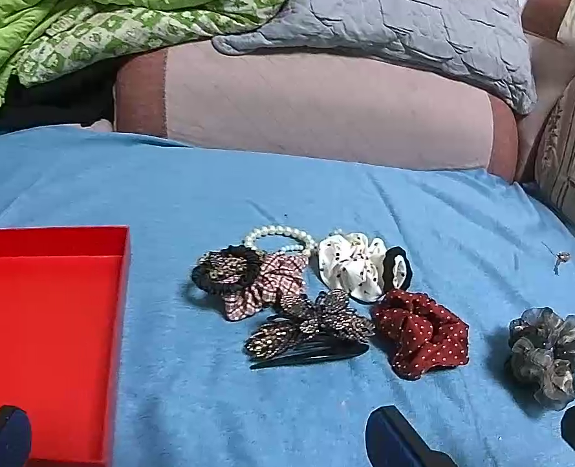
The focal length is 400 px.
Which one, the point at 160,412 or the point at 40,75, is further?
the point at 40,75

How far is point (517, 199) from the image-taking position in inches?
26.94

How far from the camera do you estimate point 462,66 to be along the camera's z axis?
2.239 ft

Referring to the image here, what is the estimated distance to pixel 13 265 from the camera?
317 mm

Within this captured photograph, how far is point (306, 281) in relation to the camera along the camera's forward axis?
385mm

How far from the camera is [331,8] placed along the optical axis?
606mm

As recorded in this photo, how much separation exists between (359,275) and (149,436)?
229 millimetres

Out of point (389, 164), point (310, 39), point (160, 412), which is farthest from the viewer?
point (389, 164)

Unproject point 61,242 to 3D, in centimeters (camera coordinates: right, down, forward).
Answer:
(-21.5, 0.4, 33.7)

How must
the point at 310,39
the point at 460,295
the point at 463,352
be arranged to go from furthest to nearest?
the point at 310,39, the point at 460,295, the point at 463,352

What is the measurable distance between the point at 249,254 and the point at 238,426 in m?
0.144

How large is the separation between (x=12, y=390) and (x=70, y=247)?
0.164m

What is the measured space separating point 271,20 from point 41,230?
514mm

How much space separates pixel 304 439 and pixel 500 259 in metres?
0.385

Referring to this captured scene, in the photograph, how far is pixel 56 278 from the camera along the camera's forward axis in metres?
0.316

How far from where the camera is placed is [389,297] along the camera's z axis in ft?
1.133

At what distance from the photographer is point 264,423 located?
0.244 m

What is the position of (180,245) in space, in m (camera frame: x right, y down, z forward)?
(-0.109, 0.012, 0.398)

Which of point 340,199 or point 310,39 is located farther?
point 310,39

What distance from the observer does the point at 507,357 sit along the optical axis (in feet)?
1.111

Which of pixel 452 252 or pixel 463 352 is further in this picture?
pixel 452 252

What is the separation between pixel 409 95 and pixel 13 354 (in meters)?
0.711

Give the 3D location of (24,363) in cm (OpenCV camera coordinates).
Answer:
(-19.0, 9.3, 23.3)
